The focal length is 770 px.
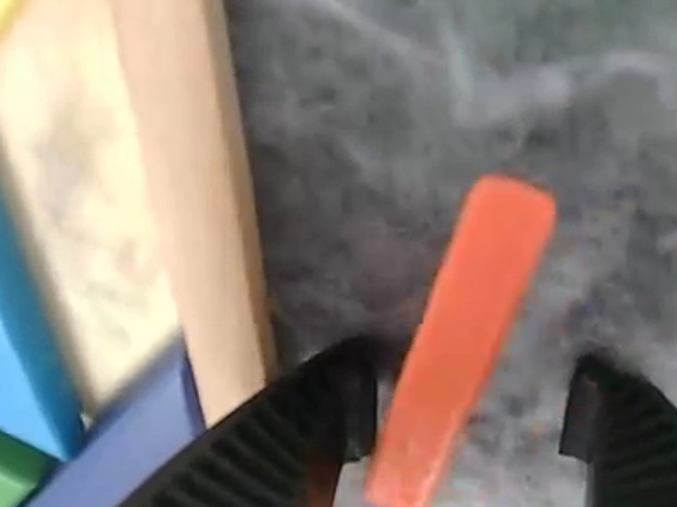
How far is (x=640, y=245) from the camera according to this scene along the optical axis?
0.10m

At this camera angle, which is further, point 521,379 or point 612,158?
point 521,379

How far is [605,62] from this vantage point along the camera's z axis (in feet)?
0.29

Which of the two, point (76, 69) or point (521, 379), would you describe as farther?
point (521, 379)

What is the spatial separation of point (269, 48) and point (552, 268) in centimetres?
4.8

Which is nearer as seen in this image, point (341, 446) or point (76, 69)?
point (76, 69)

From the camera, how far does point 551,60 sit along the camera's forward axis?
0.09 m

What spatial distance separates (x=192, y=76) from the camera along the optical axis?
89mm

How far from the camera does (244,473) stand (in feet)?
0.31

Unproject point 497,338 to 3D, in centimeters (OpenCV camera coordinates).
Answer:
(2.2, 1.2, 10.6)

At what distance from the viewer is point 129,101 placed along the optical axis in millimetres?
93

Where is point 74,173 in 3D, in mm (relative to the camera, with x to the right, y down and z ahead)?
(-32, -10, 101)

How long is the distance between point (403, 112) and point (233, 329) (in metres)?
0.04

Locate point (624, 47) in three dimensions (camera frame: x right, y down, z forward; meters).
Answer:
(0.034, -0.025, 0.088)

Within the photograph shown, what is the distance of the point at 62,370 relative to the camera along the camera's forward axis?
0.12 metres

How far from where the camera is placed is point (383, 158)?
3.86 inches

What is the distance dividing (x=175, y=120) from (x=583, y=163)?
0.05 m

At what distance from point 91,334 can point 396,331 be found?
0.142 feet

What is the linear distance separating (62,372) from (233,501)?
0.133 ft

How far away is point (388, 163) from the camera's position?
0.10m

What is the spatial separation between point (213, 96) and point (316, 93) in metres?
0.01
